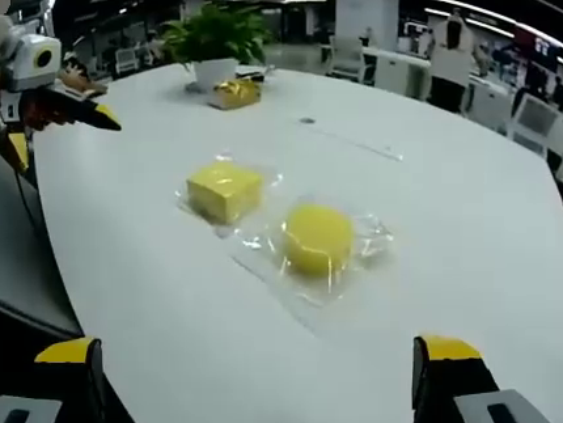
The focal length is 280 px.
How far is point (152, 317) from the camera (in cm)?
25.0
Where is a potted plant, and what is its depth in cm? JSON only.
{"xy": [220, 38], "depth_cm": 72.8}
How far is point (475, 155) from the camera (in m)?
0.514
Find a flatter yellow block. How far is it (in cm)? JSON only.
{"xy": [223, 191], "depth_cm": 34.1}
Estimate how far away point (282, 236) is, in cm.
33.3
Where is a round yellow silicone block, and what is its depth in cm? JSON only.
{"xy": [320, 232], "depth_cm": 28.0}
